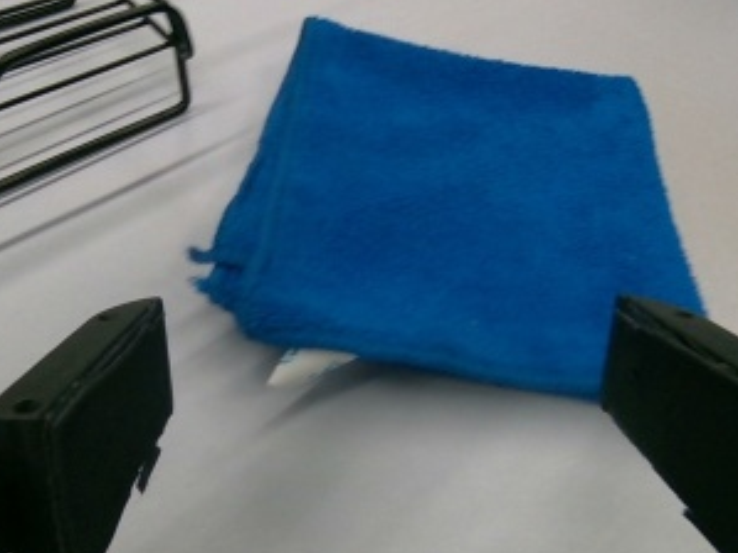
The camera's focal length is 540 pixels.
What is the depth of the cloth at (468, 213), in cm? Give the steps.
True size ≈ 15.3 cm
Edge pixels: (247, 171), (685, 256)
Apparent size = √((685 - 247)² + (256 - 171)²) = 446 px
Distance = focal length · true size / apparent size = 540 · 15.3 / 446 = 18.5 cm
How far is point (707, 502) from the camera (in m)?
0.076
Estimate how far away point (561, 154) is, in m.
0.208
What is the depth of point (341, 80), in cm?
21.7
